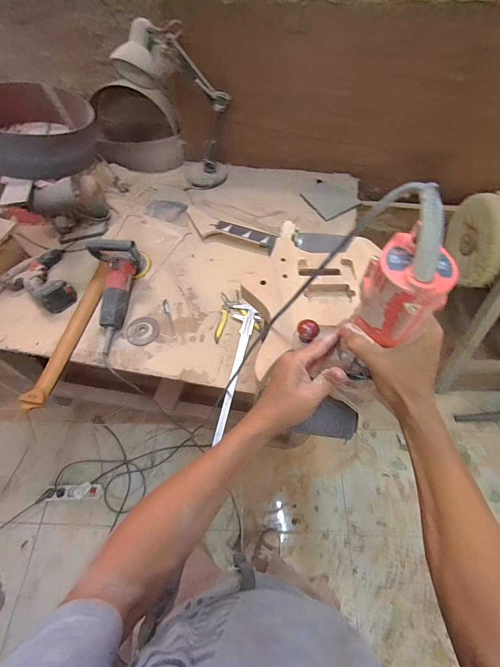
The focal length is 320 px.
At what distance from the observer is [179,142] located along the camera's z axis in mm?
1152

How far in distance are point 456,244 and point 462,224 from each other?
2.38 inches

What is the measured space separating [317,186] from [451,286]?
3.352 ft

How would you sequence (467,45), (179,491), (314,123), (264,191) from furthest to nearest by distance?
(264,191)
(314,123)
(467,45)
(179,491)

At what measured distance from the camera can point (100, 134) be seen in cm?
122.2

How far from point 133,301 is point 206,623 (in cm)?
73.9

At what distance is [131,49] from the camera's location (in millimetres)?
815

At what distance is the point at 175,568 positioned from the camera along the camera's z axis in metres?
0.335

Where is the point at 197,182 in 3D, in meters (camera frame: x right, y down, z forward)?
(-0.189, -0.540, 1.147)

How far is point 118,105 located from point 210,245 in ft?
2.376

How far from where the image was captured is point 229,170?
1.184m

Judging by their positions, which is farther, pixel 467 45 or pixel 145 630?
pixel 467 45

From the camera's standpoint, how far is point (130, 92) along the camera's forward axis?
120.4 centimetres

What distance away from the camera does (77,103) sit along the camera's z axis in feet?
2.830

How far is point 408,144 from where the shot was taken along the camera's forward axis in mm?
1042

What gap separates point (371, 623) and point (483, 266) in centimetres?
118.6

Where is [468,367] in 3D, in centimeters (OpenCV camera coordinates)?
(88.9, 13.9, 130.3)

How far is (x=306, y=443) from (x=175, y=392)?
22.79 inches

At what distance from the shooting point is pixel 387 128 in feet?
3.355

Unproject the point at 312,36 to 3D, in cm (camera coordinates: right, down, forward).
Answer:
(15.9, -75.3, 81.4)

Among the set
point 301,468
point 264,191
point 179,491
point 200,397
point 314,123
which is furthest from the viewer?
point 200,397

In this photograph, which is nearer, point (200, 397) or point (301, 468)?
point (301, 468)

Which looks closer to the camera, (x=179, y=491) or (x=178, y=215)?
(x=179, y=491)
